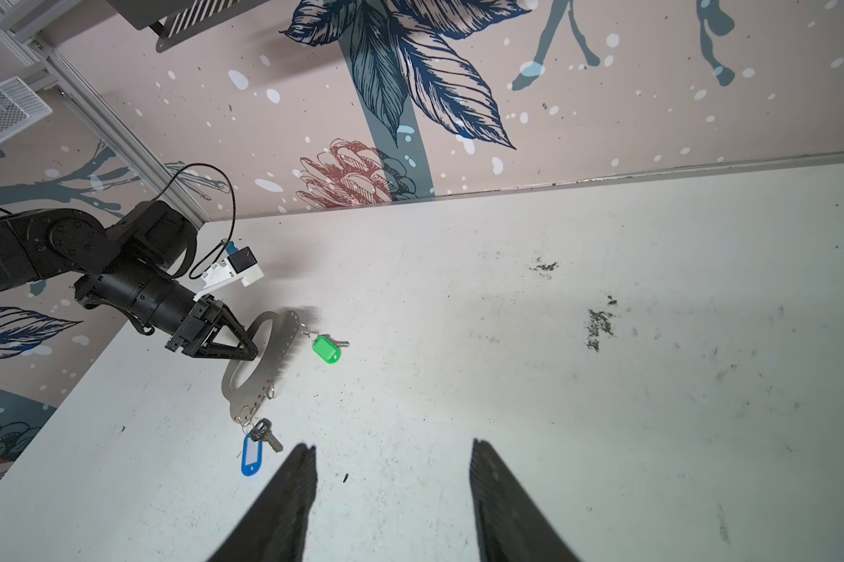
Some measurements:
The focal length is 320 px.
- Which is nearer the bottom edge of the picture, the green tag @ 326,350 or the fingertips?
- the fingertips
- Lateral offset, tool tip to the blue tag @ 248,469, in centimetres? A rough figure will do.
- 16 cm to the left
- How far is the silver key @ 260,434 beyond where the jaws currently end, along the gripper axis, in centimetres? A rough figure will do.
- 21 cm
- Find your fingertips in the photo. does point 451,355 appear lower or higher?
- higher
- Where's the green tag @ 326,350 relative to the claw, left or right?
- left
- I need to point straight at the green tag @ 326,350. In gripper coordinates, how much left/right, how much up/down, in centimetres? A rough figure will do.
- 8 cm to the left and 18 cm down
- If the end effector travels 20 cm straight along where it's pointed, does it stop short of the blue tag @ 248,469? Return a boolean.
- false
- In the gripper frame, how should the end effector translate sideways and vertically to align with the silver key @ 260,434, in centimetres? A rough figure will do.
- 16 cm to the left and 25 cm down
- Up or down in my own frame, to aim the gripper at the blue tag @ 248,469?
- down
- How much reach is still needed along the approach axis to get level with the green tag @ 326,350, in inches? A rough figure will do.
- 11 in
